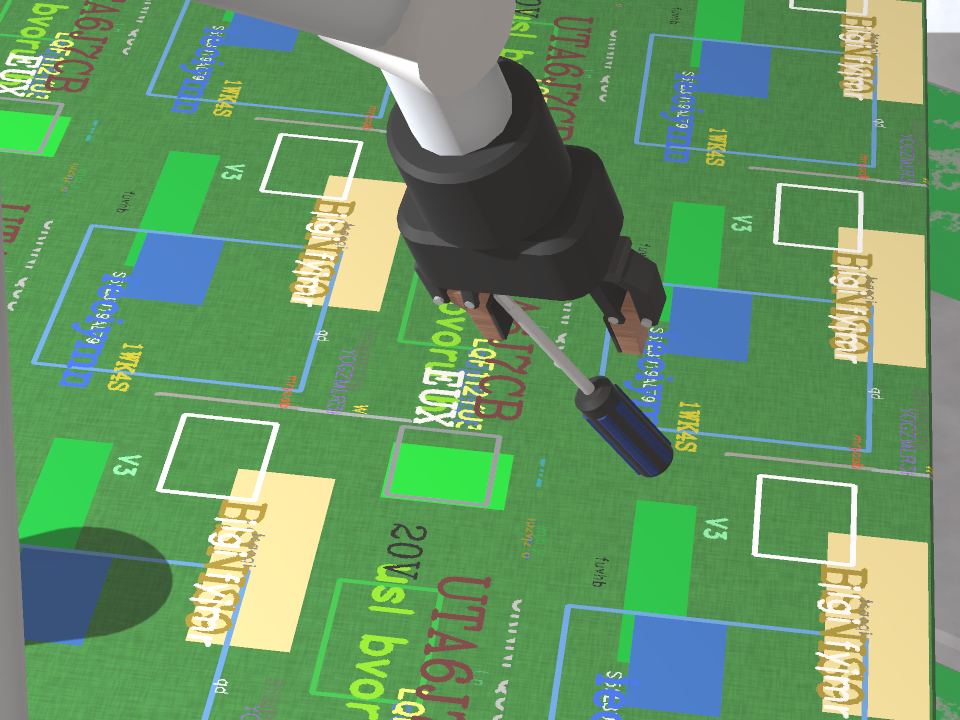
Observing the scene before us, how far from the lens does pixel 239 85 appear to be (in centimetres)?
199.0

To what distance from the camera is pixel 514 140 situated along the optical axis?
1.22 metres

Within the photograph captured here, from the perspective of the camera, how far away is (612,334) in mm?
1333

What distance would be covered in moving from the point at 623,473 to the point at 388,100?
1.383 feet

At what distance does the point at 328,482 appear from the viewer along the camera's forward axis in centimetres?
163.5

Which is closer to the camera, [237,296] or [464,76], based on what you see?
[464,76]

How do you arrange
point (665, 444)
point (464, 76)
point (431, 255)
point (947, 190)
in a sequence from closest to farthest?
1. point (464, 76)
2. point (431, 255)
3. point (665, 444)
4. point (947, 190)

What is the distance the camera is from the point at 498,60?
1242 millimetres

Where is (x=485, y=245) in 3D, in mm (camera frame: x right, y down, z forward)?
(2, -46, 1250)

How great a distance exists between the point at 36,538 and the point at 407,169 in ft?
1.44

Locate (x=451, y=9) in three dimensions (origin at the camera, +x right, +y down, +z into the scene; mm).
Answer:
(-11, -130, 1149)

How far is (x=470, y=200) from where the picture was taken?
4.021ft

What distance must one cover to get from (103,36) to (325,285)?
0.33 metres

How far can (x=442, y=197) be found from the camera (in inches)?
48.32

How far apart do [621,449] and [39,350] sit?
443 mm

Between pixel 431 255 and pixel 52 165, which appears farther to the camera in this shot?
pixel 52 165

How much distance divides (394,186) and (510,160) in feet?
2.24

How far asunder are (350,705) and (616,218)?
1.066 ft

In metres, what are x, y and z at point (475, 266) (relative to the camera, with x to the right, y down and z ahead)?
(-0.002, -0.039, 1.275)

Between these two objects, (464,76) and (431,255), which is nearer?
(464,76)

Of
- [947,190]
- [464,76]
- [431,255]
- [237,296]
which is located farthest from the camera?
[947,190]

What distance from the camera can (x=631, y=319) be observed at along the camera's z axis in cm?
131.7

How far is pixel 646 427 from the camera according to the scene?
4.629 ft
